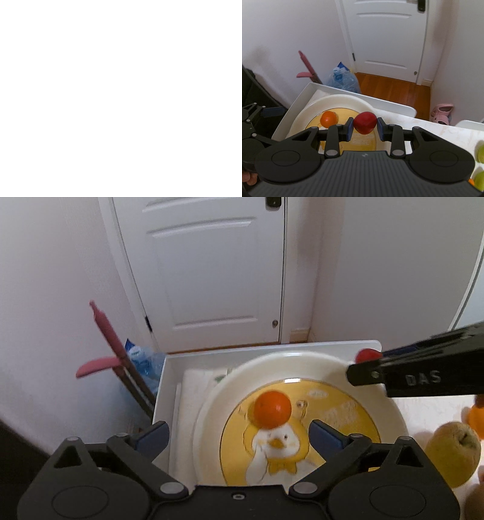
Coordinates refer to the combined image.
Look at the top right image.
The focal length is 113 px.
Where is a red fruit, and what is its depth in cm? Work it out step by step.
Pixel: (365, 122)
Edge pixels: (358, 132), (371, 112)
Size in the image = √((371 - 358)² + (132 - 112)²) = 24 px
Real size ≈ 3.0 cm
Distance = focal length · real size / size in the image = 113 · 3.0 / 24 = 14.1 cm
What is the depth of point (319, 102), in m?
0.242
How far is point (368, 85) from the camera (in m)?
1.340
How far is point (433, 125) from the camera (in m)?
0.199
